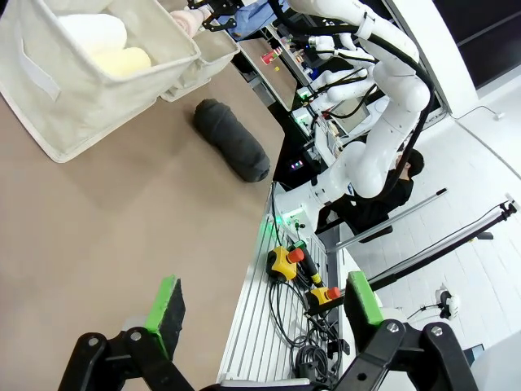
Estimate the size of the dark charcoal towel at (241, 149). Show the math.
Actual size ≈ 21.2 cm
Edge pixels: (199, 104), (266, 176)
Size in pixels = √((266 − 199)² + (176 − 104)²) = 98 px
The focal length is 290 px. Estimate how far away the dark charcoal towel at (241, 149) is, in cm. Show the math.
Depth = focal length × actual size ÷ size in pixels = 290 × 21.2 ÷ 98 = 62.7 cm
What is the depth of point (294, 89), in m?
2.58
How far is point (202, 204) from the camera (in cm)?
50.2
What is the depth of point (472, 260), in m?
1.91
